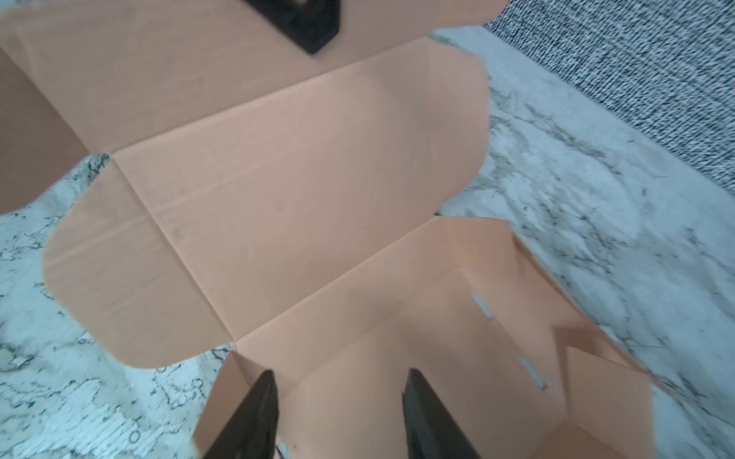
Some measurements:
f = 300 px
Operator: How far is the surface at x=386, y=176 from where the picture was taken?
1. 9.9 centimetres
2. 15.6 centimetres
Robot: 2. 15.6 centimetres
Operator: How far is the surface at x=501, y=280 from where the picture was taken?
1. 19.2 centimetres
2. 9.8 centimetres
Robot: 1. 19.2 centimetres
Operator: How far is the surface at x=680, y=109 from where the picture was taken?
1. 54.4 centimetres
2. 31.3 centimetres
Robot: 2. 31.3 centimetres
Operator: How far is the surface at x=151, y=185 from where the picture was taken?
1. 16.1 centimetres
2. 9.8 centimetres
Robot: 2. 9.8 centimetres
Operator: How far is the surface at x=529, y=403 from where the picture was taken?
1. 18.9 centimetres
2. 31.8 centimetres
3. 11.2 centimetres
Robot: 1. 18.9 centimetres
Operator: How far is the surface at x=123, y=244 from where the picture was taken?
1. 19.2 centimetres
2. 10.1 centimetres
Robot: 2. 10.1 centimetres
